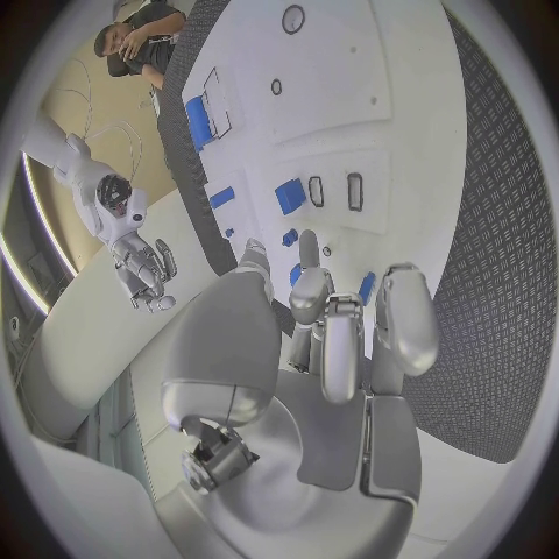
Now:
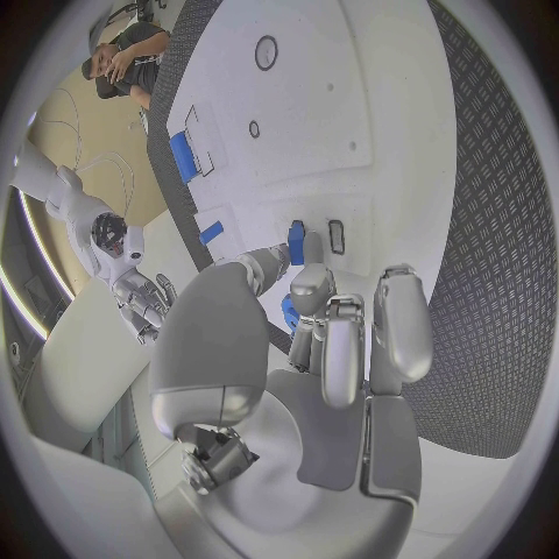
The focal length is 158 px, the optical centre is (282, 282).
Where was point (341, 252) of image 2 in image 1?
[359, 208]
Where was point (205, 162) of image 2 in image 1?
[222, 123]
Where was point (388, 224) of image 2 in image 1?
[406, 179]
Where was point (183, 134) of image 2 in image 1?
[200, 98]
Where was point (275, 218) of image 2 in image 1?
[291, 177]
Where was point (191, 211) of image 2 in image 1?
[201, 182]
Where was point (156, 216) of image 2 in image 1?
[163, 195]
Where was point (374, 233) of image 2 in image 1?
[392, 189]
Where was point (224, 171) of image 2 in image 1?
[240, 134]
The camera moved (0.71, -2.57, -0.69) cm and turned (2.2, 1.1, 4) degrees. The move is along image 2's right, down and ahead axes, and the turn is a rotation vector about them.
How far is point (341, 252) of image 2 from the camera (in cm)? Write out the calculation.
Same point in image 1: (359, 208)
Lens distortion: too large to triangulate
Depth ≈ 11.6 cm
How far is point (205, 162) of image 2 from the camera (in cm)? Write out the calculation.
Same point in image 1: (222, 123)
Lens distortion: too large to triangulate
Depth ≈ 15.2 cm
